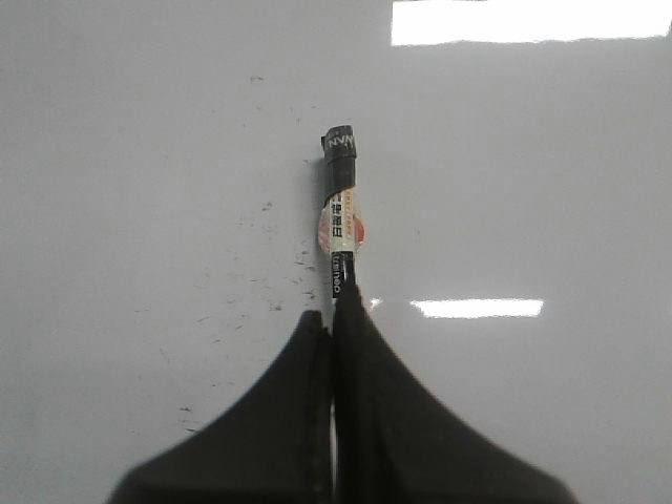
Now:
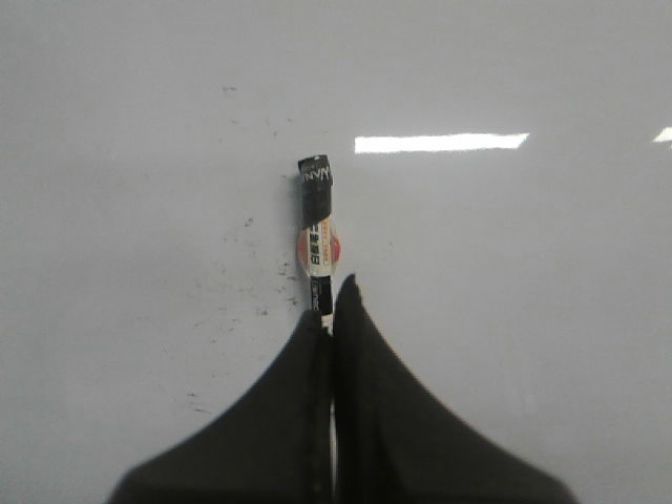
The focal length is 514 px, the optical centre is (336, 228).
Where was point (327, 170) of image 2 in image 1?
[351, 139]
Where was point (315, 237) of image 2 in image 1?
[338, 207]
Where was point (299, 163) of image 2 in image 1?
[323, 138]
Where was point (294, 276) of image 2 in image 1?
[313, 266]
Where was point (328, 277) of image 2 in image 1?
[350, 253]
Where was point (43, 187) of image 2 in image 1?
[60, 168]
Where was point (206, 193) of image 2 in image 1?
[225, 176]
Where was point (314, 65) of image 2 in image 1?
[339, 58]
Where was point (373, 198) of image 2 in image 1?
[399, 183]
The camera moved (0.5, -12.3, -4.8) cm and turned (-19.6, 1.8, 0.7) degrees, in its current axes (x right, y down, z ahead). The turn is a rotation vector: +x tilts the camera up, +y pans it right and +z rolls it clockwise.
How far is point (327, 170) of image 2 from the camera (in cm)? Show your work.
In image 1: (351, 139)
Lens distortion: small
Without the rotation = (351, 139) rotated by (19.6, -1.8, -0.7) degrees = (333, -62)
Shift in y = -62 - 170 = -232 px
Pixels from centre = -62 - 228 = -290 px
Depth = (focal length * move down - pixels from centre * move ahead) / shift = (514 * (-12.3) - (-290) * (-4.8)) / (-232) = (-6322.2 - 1392) / (-232) = -7714.2 / (-232) = 33.3 cm
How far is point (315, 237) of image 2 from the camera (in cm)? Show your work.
In image 1: (338, 207)
Lens distortion: small
Without the rotation = (338, 207) rotated by (19.6, -1.8, -0.7) degrees = (320, 21)
Shift in y = 21 - 237 = -216 px
Pixels from centre = 21 - 228 = -207 px
Depth = (focal length * move down - pixels from centre * move ahead) / shift = (514 * (-12.3) - (-207) * (-4.8)) / (-216) = (-6322.2 - 993.6) / (-216) = -7315.8 / (-216) = 33.9 cm
